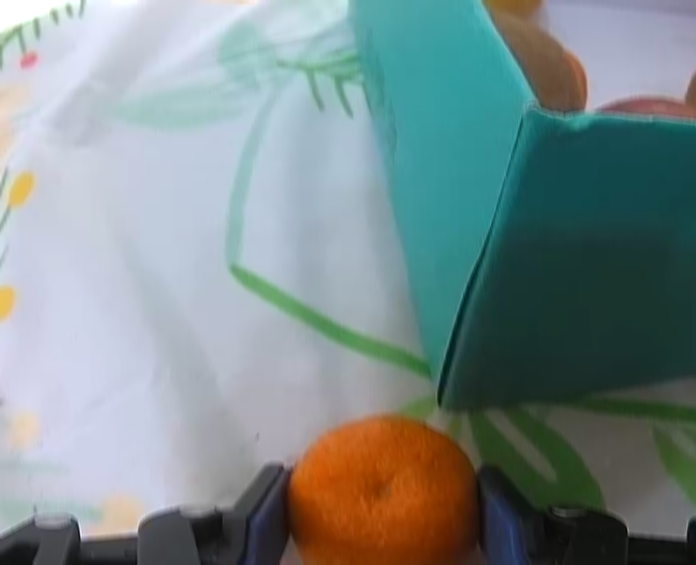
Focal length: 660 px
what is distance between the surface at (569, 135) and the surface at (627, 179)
15 millimetres.
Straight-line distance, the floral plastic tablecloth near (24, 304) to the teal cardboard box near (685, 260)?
187 millimetres.
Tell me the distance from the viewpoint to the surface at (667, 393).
181 millimetres.
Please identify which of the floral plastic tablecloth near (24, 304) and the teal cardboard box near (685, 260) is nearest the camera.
The teal cardboard box.
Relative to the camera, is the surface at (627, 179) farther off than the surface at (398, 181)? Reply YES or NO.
NO.
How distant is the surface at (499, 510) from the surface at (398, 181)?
117 millimetres.
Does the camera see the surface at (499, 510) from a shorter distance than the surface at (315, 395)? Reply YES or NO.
YES.
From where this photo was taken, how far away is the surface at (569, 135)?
92 millimetres.
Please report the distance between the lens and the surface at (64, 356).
183 millimetres.
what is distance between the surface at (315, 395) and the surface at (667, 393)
106 millimetres.
